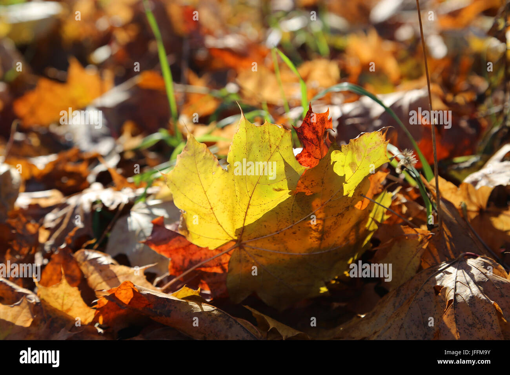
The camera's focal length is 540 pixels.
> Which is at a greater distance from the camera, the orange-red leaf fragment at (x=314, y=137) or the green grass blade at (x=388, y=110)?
The green grass blade
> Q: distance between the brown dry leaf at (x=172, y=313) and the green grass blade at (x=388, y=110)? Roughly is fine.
Roughly 208 millimeters
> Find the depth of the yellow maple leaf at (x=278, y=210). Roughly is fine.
Roughly 335 millimeters
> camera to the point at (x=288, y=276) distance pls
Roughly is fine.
Roughly 353 millimeters
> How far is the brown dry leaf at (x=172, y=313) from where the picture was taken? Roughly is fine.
Roughly 328 millimeters
